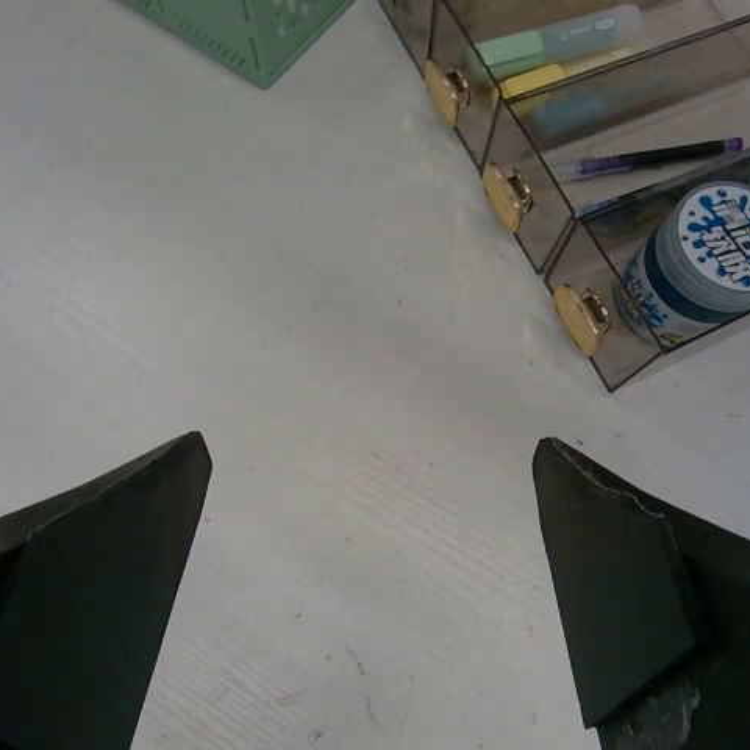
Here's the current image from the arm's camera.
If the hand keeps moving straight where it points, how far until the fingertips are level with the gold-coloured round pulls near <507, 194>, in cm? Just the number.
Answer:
20.6
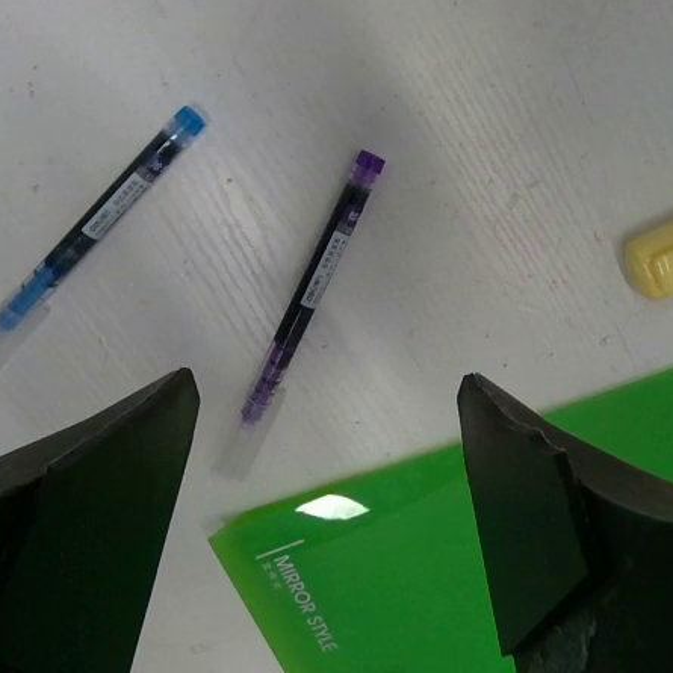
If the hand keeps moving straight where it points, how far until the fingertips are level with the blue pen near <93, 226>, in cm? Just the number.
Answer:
7.6
